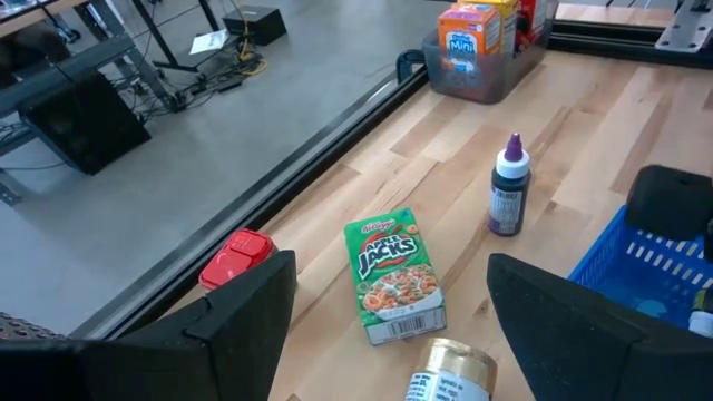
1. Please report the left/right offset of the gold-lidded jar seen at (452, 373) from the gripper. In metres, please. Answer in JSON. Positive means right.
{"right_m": 0.056}
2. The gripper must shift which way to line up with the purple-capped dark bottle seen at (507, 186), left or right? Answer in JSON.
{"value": "right"}
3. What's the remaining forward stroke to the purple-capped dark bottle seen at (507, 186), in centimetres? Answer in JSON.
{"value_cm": 22.4}
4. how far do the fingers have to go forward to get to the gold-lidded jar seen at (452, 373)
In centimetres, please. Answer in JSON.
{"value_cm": 10.1}
